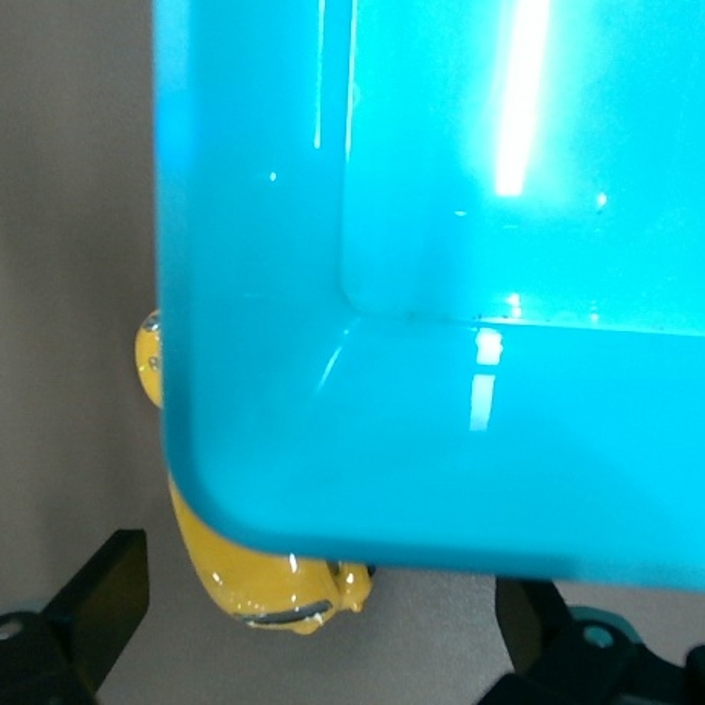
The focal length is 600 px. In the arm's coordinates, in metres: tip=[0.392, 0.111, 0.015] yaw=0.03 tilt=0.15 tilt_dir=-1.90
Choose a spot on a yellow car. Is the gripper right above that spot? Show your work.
Yellow car: pixel (268, 590)
Going straight down, the gripper lands at: (323, 568)
Error right in the picture ≈ -0.014 m
Error up in the picture ≈ -0.003 m
Picture right, in the arm's axes = (cos(yaw), sin(yaw)) = (cos(0.03), sin(0.03)) = (1.000, 0.030)
Picture up, in the arm's axes = (-sin(yaw), cos(yaw)) = (-0.030, 1.000)
Move = error right × picture right + error up × picture up = -0.014 × (1.000, 0.030) + (-0.003) × (-0.030, 1.000) = (-0.014, -0.003) m
Target = tip + move = (0.392, 0.111) + (-0.014, -0.003) = (0.378, 0.108) m
Length of the move = √((-0.014)² + (-0.003)²) = 0.014 m
Lined up (within 0.02 m)? 0.014 < 0.02, so yes
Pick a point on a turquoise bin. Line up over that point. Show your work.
Turquoise bin: pixel (503, 226)
Going straight down, the gripper lands at: (323, 568)
Error right in the picture ≈ 0.050 m
Error up in the picture ≈ 0.092 m
Picture right, in the arm's axes = (cos(yaw), sin(yaw)) = (cos(0.03), sin(0.03)) = (1.000, 0.030)
Picture up, in the arm's axes = (-sin(yaw), cos(yaw)) = (-0.030, 1.000)
Move = error right × picture right + error up × picture up = 0.050 × (1.000, 0.030) + 0.092 × (-0.030, 1.000) = (0.047, 0.093) m
Target = tip + move = (0.392, 0.111) + (0.047, 0.093) = (0.439, 0.204) m
Length of the move = √(0.047² + 0.093²) = 0.104 m
Lined up before moving (within 0.02 m)? 0.104 ≥ 0.02, so no
